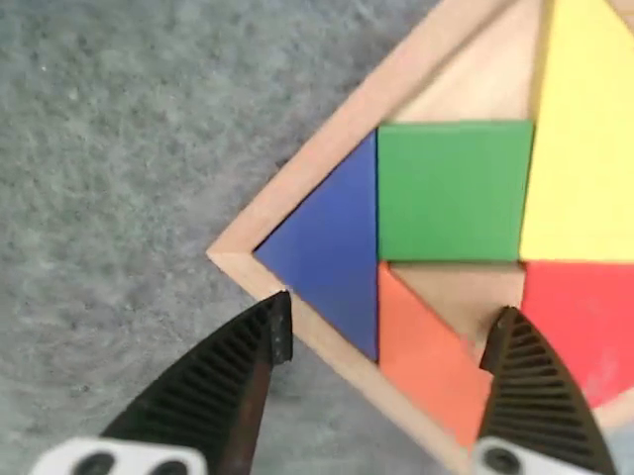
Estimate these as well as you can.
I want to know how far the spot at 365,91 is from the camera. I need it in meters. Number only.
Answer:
0.118
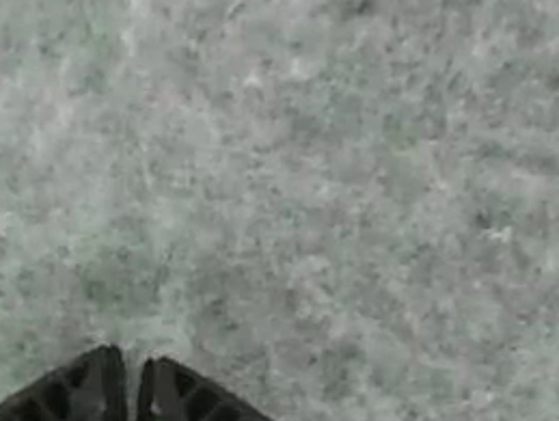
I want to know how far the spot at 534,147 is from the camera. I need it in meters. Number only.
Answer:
0.134
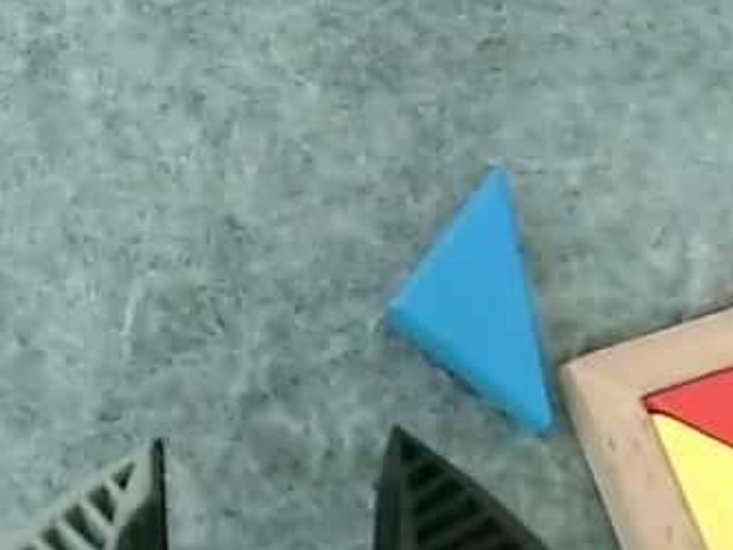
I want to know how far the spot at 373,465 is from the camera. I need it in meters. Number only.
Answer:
0.162
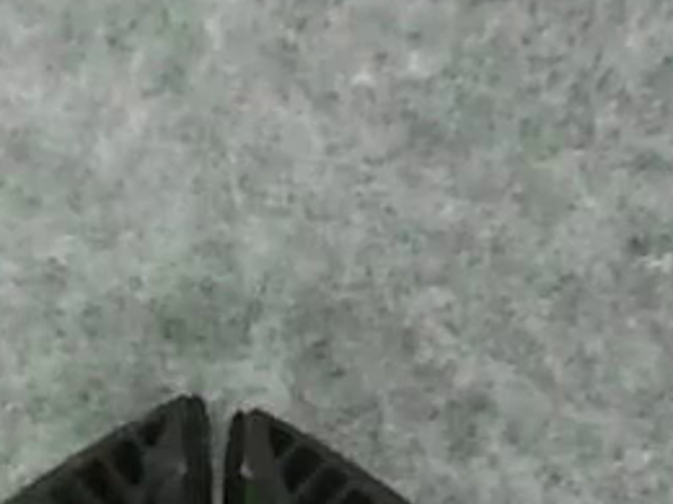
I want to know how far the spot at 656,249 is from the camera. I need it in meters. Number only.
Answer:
0.132
